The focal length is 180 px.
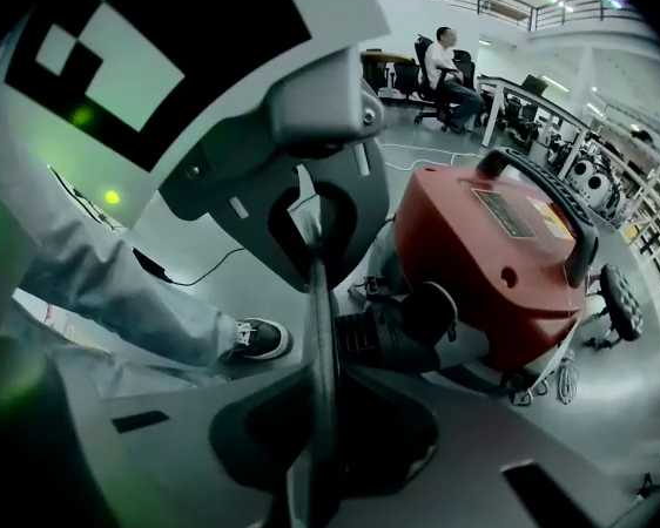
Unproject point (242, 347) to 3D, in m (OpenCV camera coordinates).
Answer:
(-0.223, 0.211, 0.396)

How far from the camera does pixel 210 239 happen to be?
71.1cm

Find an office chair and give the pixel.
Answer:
(421, 49)

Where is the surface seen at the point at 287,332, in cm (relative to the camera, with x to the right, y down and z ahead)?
(-11.6, 18.5, 45.0)

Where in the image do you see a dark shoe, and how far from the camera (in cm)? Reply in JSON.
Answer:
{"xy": [262, 338], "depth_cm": 41.3}

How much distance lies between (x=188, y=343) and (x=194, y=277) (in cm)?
41.5

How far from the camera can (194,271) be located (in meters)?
0.64

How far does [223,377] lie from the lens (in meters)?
0.39

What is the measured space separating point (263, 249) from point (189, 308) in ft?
1.29

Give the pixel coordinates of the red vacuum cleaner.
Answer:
(483, 257)

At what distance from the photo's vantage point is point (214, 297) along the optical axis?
55.7 cm

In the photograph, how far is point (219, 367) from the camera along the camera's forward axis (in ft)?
1.39

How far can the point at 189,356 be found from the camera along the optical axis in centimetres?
31.2

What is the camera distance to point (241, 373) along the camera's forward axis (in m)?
0.41

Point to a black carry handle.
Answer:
(546, 191)

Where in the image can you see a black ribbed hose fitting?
(392,326)

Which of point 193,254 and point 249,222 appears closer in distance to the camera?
point 249,222

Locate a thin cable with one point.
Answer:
(201, 278)

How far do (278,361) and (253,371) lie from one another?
8.1cm

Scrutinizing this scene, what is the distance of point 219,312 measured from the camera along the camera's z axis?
41.3 centimetres

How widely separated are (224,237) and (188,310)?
443mm
